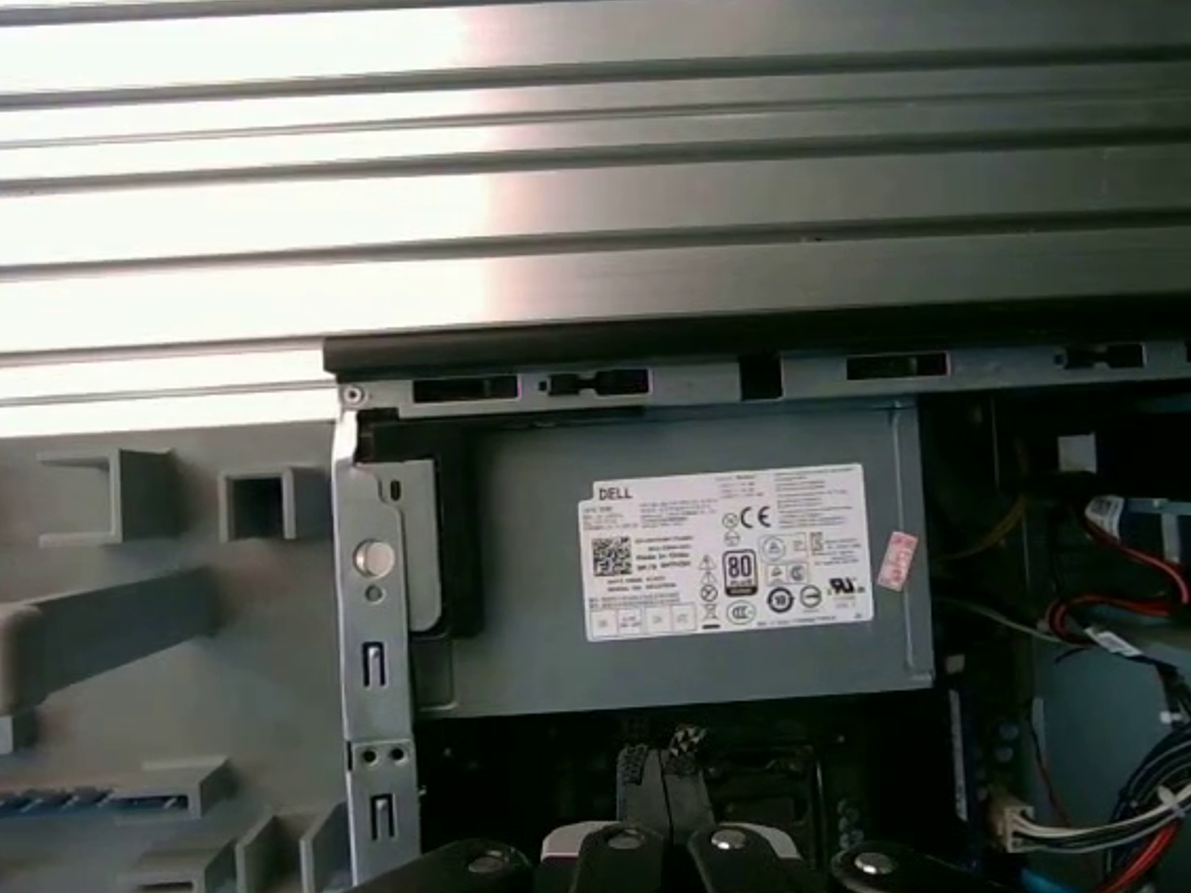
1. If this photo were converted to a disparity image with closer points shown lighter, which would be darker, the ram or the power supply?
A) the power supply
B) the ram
B)
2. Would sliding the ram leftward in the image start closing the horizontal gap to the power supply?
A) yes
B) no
B)
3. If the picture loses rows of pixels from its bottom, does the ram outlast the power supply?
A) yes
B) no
B)
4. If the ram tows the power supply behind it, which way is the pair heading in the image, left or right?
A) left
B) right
A)
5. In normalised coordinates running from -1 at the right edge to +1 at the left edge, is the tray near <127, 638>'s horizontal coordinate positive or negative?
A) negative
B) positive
B)
